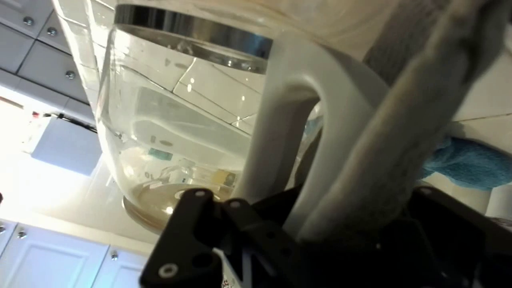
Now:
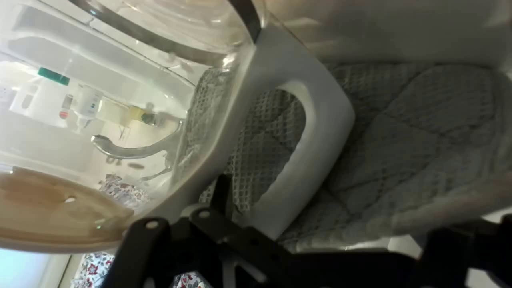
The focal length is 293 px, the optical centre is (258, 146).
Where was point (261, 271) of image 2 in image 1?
on the gripper
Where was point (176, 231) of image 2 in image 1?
on the gripper
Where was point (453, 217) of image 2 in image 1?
on the gripper
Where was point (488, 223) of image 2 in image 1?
on the gripper
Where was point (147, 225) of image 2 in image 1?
on the gripper
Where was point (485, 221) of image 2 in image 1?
on the gripper
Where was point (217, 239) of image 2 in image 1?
on the gripper
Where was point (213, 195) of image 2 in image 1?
on the gripper
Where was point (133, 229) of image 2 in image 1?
on the gripper
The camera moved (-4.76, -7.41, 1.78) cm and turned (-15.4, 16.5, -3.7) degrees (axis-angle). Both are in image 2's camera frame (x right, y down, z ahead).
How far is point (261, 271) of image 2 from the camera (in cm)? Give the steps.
Match in image 1: it moves with the camera, so can't triangulate
Depth ~ 8.0 cm
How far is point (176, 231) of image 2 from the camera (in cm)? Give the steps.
Match in image 1: it moves with the camera, so can't triangulate
Depth ~ 11.2 cm
